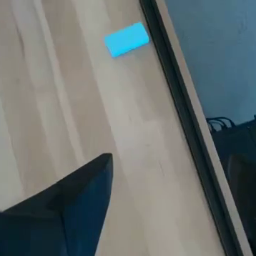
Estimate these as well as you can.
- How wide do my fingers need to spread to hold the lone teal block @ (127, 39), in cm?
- 3.4 cm
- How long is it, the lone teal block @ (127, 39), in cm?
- 6.3 cm
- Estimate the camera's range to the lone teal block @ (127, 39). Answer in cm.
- 34.2 cm
